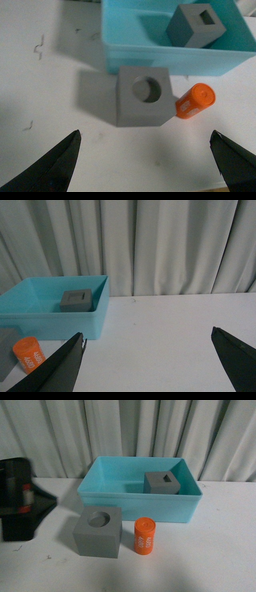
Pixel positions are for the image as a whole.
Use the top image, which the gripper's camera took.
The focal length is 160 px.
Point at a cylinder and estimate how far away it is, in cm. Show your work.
Pixel: (194, 100)
Edges: (187, 91), (200, 111)
Apparent size = √((200 - 187)² + (111 - 91)²) = 24 px
Actual size ≈ 4.4 cm
Depth = focal length · actual size / apparent size = 160 · 4.4 / 24 = 29.3 cm
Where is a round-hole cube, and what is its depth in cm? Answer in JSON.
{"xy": [143, 96], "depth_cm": 27.0}
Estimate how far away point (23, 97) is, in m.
0.310
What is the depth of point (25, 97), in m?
0.310
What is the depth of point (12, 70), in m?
0.328
